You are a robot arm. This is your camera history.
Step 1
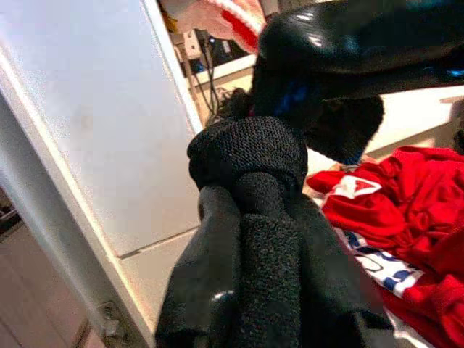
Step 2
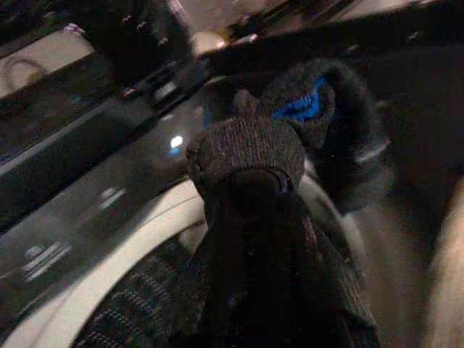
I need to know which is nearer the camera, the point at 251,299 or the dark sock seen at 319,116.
The point at 251,299.

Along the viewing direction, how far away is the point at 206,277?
6.5cm.

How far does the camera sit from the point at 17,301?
34.8cm.

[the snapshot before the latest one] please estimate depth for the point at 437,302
21.5cm.

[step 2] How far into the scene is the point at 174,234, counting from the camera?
53.1cm.

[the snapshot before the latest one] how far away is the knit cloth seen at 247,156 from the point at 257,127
1.0cm.

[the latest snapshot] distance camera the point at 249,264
6.8cm.

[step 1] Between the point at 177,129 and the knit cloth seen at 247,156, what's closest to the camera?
The knit cloth seen at 247,156.

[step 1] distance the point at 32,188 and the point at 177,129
13.6cm.

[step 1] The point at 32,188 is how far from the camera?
25.6cm.

